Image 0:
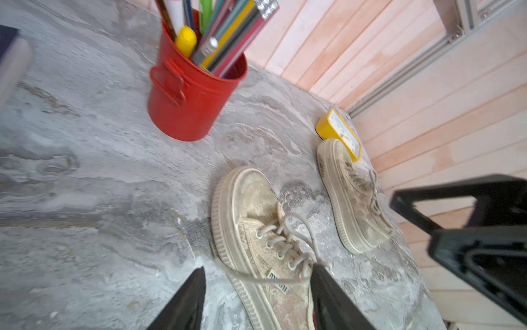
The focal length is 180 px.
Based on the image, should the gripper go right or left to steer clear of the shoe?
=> left
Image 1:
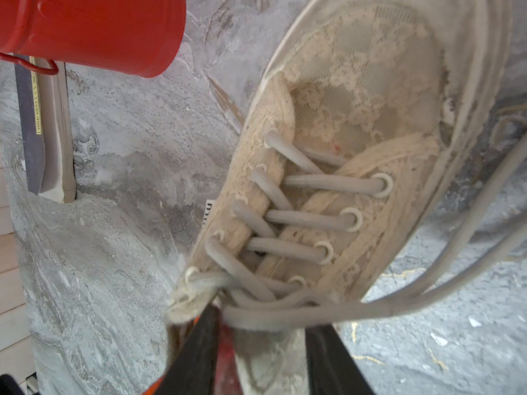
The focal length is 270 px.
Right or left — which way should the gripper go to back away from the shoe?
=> left
